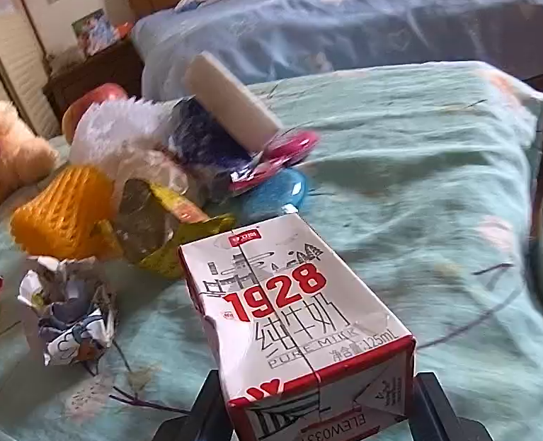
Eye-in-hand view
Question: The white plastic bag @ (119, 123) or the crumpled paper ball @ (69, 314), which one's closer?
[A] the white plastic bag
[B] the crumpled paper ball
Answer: B

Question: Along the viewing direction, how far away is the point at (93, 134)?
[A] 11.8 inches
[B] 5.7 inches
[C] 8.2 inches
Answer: A

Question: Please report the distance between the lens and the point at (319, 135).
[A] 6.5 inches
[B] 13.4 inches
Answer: B

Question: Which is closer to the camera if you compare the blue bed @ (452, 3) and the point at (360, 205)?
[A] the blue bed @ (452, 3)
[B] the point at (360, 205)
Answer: B

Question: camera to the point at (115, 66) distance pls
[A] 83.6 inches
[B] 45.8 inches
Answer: A

